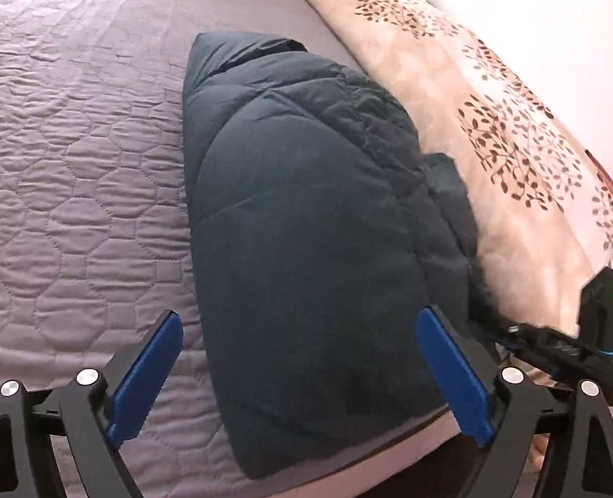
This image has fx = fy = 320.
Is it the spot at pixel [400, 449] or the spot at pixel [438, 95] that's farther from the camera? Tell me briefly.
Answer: The more distant is the spot at pixel [438, 95].
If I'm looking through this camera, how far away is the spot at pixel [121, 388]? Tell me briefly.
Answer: 70 mm from the camera.
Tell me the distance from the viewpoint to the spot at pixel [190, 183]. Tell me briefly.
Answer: Roughly 226 mm from the viewpoint.
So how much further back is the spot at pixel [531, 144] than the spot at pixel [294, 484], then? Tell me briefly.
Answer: The gap is 415 mm.
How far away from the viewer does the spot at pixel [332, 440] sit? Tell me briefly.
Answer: Approximately 152 mm.
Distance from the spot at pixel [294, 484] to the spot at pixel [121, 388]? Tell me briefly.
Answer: Estimated: 186 mm.
